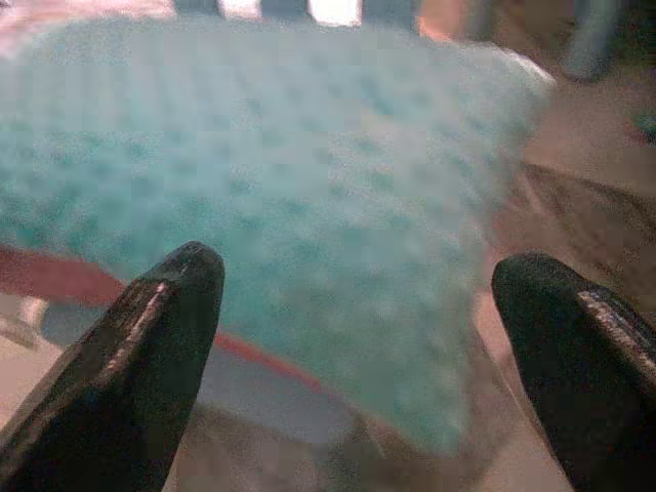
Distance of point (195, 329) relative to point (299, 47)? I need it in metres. about 0.207 m
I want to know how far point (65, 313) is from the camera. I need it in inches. about 13.7 in
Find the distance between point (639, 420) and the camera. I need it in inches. about 2.4 in
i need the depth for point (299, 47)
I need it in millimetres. about 243 mm
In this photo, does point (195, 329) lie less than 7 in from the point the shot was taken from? yes
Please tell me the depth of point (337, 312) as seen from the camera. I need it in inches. about 6.5 in
